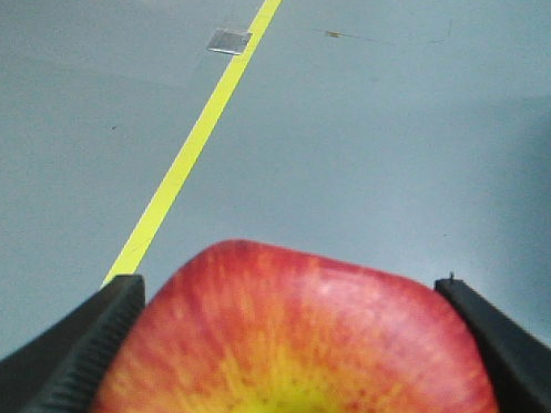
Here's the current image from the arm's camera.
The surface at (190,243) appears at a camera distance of 133 cm.
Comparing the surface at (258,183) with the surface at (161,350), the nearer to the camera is the surface at (161,350).
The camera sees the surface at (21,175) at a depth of 148 cm.
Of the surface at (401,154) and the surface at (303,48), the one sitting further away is the surface at (303,48).
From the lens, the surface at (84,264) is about 131 cm away.
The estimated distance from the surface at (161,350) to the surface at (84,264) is 129 cm.
